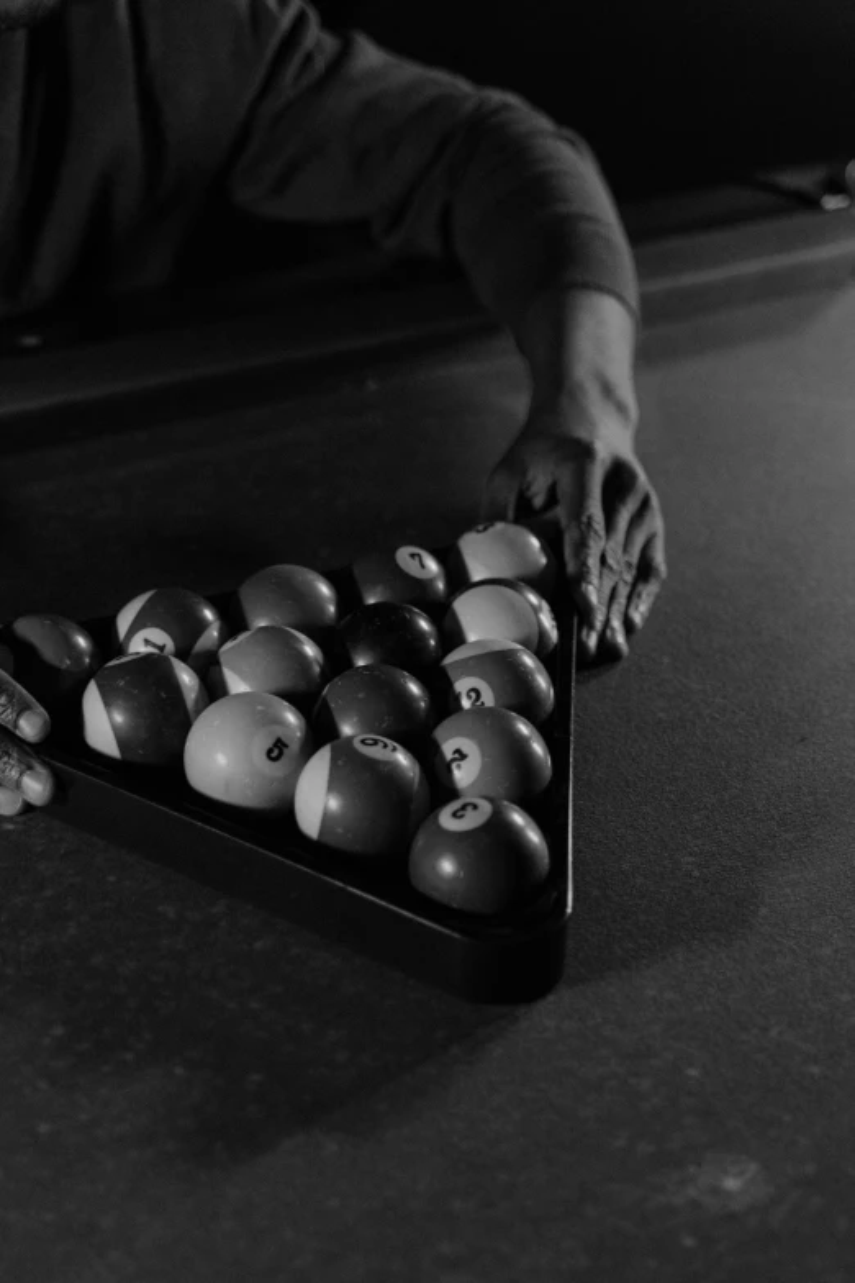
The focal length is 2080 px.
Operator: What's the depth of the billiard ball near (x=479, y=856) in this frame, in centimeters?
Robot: It's about 84.5 cm away.
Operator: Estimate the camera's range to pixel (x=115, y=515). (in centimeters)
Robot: I'd estimate 116.8 cm.
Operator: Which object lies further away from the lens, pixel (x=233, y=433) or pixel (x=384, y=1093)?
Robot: Looks like pixel (x=233, y=433).
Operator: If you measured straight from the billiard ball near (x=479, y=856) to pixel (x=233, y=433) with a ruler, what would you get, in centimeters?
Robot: approx 49.3 cm
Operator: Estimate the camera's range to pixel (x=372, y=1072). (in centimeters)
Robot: Estimated at 81.0 cm.
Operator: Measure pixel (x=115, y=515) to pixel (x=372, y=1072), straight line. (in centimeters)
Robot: My estimate is 45.7 cm.
